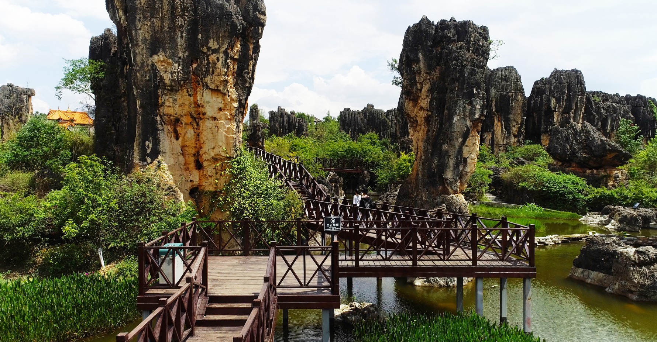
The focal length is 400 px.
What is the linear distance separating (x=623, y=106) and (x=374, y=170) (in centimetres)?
3669

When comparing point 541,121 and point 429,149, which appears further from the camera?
point 541,121

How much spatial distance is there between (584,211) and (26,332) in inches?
1301

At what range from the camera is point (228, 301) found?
25.5 ft

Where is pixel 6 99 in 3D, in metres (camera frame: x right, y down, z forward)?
(-26.26, -5.87, 33.03)

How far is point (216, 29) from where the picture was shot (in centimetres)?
1461

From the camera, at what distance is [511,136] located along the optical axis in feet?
148

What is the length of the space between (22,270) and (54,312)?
5680 mm

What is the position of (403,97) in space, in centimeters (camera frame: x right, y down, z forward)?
(550, -533, 2936)

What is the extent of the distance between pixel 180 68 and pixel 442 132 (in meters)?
15.6

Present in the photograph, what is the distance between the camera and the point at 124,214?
1325 centimetres

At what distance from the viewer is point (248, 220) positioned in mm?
10180

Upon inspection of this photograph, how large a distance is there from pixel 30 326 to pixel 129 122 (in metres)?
8.50

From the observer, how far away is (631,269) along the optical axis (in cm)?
1332

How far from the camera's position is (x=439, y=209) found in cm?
1297

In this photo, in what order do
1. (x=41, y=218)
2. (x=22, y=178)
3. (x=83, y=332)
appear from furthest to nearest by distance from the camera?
(x=22, y=178) > (x=41, y=218) > (x=83, y=332)

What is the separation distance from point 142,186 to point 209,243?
4089mm

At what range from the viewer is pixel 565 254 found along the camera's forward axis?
62.8 ft

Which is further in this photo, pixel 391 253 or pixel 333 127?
pixel 333 127

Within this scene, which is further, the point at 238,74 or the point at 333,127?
the point at 333,127

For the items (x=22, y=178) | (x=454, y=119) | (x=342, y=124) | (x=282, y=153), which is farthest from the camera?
(x=342, y=124)

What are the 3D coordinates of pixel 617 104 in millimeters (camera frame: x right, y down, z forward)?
(35421, -8105, 49313)

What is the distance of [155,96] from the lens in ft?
48.7
